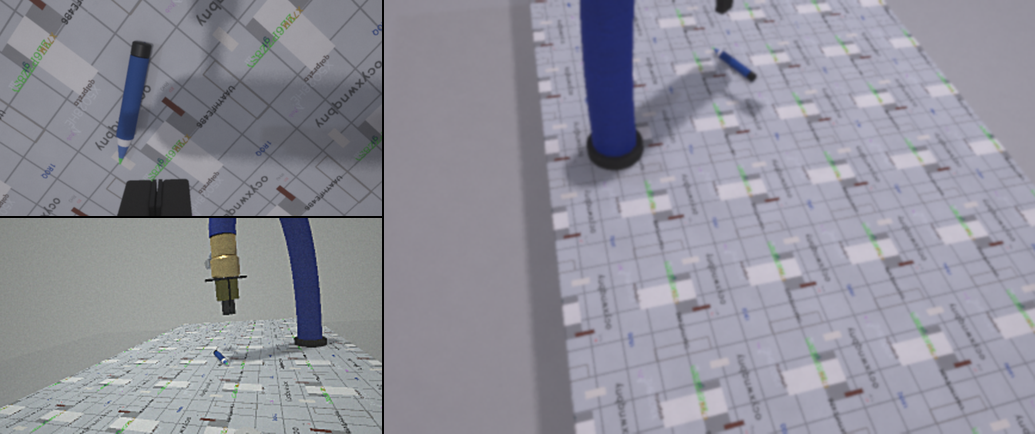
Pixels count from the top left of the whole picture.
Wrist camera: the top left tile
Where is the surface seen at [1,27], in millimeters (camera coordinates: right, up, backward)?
(-161, 68, -238)

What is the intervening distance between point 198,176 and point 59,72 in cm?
16.6

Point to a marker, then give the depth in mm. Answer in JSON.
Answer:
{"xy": [132, 96], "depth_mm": 247}

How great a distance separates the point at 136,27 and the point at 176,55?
4.2cm

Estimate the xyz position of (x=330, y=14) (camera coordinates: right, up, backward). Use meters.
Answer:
(0.120, 0.081, -0.256)

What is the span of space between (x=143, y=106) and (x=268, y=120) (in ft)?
0.391

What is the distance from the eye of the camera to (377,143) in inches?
11.69

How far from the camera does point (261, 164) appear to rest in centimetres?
29.4

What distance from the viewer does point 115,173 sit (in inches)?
11.25

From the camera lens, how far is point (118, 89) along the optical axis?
0.261 meters

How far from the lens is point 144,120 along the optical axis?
0.272 metres

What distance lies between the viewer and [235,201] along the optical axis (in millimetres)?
305

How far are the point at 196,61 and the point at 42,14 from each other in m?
0.136

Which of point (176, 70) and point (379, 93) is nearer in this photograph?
point (176, 70)

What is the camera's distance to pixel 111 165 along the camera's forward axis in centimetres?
28.3

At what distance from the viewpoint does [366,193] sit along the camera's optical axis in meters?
0.313
